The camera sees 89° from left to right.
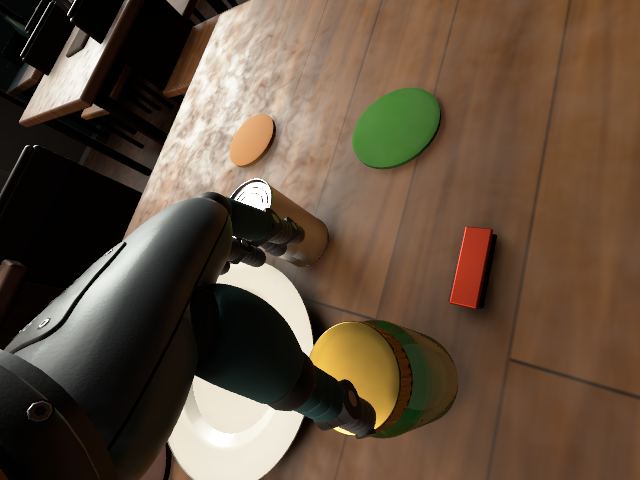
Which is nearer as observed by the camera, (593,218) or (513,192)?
(593,218)

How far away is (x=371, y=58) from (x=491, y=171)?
261 mm

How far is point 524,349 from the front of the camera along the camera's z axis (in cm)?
26.2

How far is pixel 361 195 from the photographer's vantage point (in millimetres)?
399

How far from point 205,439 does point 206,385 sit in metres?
0.062

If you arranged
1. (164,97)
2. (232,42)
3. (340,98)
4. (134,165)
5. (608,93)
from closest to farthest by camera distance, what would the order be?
(608,93) → (340,98) → (232,42) → (134,165) → (164,97)

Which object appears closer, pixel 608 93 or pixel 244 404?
pixel 608 93

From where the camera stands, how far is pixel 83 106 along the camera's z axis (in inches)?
53.51

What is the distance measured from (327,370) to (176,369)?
0.145 metres

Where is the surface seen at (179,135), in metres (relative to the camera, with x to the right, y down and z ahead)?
(-0.310, -0.230, 0.720)

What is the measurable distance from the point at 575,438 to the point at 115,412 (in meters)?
0.295

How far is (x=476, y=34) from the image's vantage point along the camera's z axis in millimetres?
386

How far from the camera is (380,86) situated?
1.451 ft

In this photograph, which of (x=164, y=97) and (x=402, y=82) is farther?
(x=164, y=97)

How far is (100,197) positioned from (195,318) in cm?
119.0

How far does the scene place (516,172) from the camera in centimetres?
31.0

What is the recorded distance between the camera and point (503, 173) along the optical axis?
0.317 metres

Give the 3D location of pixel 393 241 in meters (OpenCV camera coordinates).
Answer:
(0.080, 0.002, 0.356)

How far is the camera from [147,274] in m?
0.087

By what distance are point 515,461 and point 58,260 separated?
3.941 feet

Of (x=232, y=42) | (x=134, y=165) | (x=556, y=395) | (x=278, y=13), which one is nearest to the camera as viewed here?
(x=556, y=395)

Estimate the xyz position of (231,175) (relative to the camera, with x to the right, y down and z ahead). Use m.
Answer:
(-0.152, -0.111, 0.562)

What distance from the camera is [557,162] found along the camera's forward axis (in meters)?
0.294
